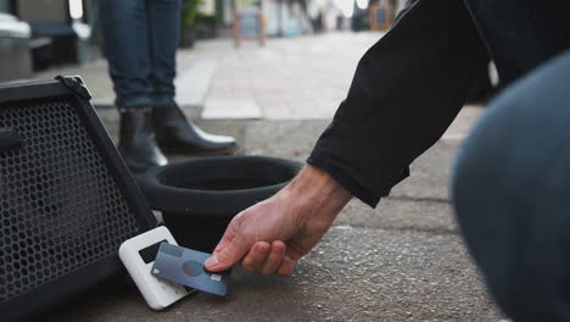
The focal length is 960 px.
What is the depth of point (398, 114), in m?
0.951
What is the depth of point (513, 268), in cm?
63.6
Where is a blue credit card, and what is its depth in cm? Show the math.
Pixel: (188, 270)
Opposite edges: (156, 255), (227, 287)
Apparent size = √((227 - 156)² + (287 - 255)²) = 78 px
True size ≈ 8.2 cm
Distance = focal length · true size / apparent size = 960 · 8.2 / 78 = 100.9 cm
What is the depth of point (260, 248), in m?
0.984
